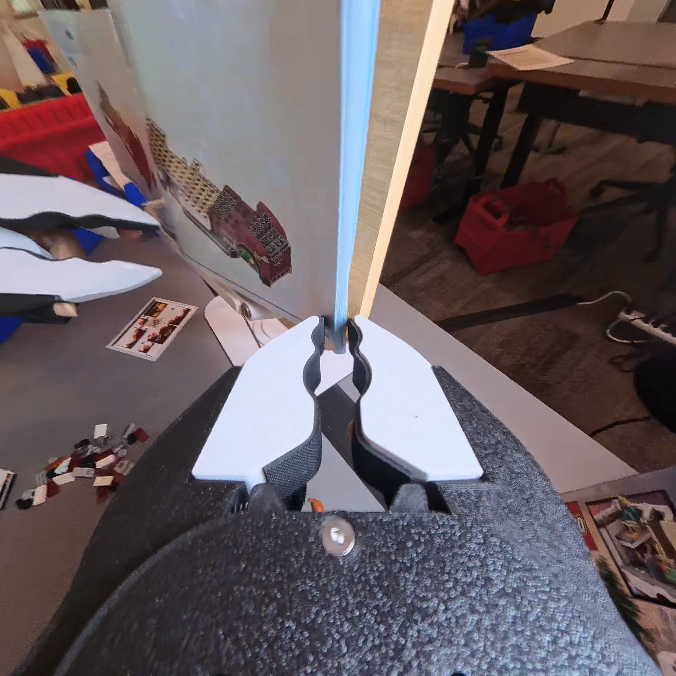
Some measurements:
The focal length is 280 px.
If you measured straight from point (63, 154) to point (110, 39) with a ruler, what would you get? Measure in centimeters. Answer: About 66.0 cm, straight-line.
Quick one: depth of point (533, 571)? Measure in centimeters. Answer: Approximately 4.5 cm.
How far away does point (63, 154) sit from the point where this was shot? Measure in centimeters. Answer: Close to 60.2 cm.
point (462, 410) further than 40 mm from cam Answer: yes
